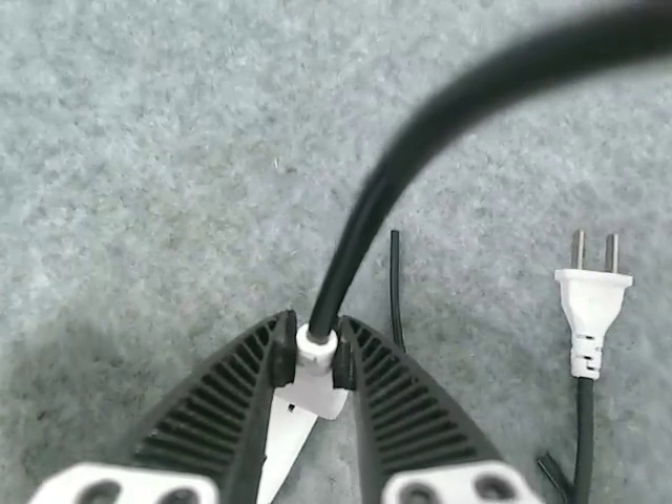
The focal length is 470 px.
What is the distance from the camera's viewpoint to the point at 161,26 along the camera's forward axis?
0.215m

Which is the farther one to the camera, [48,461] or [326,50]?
[326,50]

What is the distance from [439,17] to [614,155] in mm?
99

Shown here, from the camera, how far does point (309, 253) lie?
0.187 metres

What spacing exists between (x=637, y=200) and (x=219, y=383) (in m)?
0.180

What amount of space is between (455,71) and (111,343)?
18.0 centimetres

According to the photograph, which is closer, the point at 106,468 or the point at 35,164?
the point at 106,468

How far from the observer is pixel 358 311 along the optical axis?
0.181 m

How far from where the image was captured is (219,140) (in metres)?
0.200

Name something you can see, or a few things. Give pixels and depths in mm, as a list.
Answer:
- white plug [312,370]: 126 mm

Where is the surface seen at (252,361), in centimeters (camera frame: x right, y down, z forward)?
(-2.2, 2.5, 10.9)

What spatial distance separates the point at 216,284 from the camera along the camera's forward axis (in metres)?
0.184

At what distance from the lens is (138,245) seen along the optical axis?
188mm

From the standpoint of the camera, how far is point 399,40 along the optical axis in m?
0.214

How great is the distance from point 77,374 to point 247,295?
68 millimetres

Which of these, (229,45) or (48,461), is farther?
(229,45)

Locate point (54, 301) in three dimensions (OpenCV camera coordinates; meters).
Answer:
(-0.112, 0.019, 0.182)

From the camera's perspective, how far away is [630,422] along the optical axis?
6.73 inches
